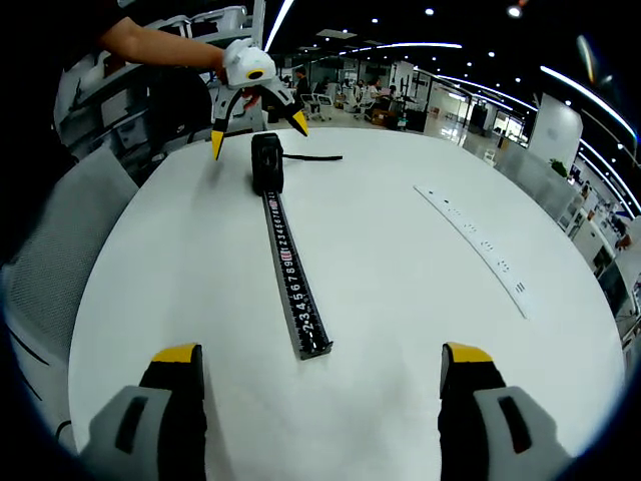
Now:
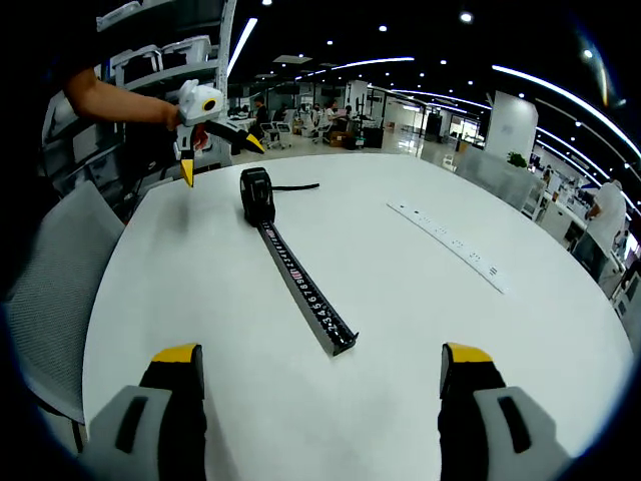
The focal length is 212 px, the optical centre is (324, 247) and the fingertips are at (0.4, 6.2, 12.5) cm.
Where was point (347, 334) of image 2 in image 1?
[322, 338]
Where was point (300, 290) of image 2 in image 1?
[285, 274]
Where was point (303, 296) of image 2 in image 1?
[286, 282]
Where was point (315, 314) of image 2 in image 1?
[293, 306]
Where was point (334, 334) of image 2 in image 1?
[307, 335]
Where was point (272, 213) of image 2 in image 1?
[280, 183]
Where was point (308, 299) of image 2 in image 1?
[291, 286]
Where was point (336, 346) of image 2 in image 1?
[304, 350]
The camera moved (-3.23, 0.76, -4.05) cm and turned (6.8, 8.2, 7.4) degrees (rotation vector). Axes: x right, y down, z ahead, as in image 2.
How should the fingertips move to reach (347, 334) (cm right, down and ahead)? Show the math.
Same point in image 1: (322, 338)
Lens distortion: small
Without the rotation = (322, 338) rotated by (-6.8, -8.2, -7.4) degrees = (305, 372)
Disparity in x = 305 − 347 = -42 px
Pixels from centre = 305 − 324 = -19 px
Depth = (focal length × move right − pixels from centre × move ahead) ÷ disparity = (212 × (-3.23) − (-19) × (-4.05)) ÷ (-42) = (-684.76 − 76.95) ÷ (-42) = -761.71 ÷ (-42) = 18.1 cm
Right of the camera ≈ 2.1 cm
Down from the camera ≈ 7.9 cm
Offset = (right, down, depth) − fingertips = (2.1, 7.9, 18.1) − (0.4, 6.2, 12.5) = (1.7, 1.7, 5.6) cm
Between the fingers? no
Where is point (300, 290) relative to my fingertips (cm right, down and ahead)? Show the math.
Same point in image 1: (285, 274)
Lens distortion: small
Without the rotation = (285, 274) rotated by (-6.8, -8.2, -7.4) degrees = (257, 309)
Disparity in x = 257 − 300 = -43 px
Pixels from centre = 257 − 324 = -67 px
Depth = (focal length × move right − pixels from centre × move ahead) ÷ disparity = (212 × (-3.23) − (-67) × (-4.05)) ÷ (-43) = (-684.76 − 271.35) ÷ (-43) = -956.11 ÷ (-43) = 22.2 cm
Right of the camera = (x − centre x) × depth ÷ focal length = (300 − 324) × 22.2 ÷ 212 = -2.5 cm
Down from the camera = (y − centre y) × depth ÷ focal length = (290 − 247) × 22.2 ÷ 212 = 4.5 cm
Offset = (right, down, depth) − fingertips = (-2.5, 4.5, 22.2) − (0.4, 6.2, 12.5) = (-2.9, -1.7, 9.7) cm
Between the fingers? no
